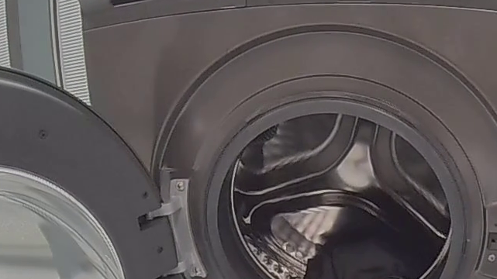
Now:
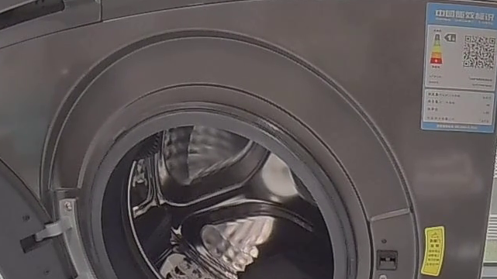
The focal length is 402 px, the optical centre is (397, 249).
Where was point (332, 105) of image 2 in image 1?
[466, 103]
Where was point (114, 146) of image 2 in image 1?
[244, 128]
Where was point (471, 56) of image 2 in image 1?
out of view
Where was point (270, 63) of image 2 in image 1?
[415, 62]
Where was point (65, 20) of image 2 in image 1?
[199, 3]
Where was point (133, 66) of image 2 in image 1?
[274, 53]
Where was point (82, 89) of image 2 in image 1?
[213, 71]
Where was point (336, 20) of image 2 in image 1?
[477, 30]
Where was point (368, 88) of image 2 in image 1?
out of view
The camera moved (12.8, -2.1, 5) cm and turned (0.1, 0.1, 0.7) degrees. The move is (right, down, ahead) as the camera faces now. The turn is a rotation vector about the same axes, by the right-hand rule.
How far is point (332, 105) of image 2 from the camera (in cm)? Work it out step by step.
Match in image 1: (466, 103)
Lens distortion: too large to triangulate
Depth ≈ 34.8 cm
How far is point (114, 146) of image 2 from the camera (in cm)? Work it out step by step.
Match in image 1: (244, 128)
Lens distortion: too large to triangulate
Depth ≈ 35.9 cm
